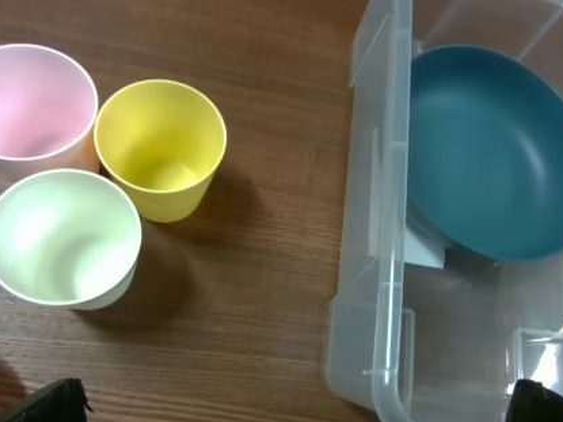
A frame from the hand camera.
The blue bowl near 502,171, left or right of the fingertips, and how much?
[1] 19 cm to the right
[2] 19 cm to the left
1
Looking at the image, is the yellow cup near 160,128 situated on the gripper's left or right?
[1] right
[2] left
2
How far must the jaws travel forward to reach the level of the yellow cup near 160,128?
[1] 25 cm
[2] 44 cm
[3] 14 cm
1
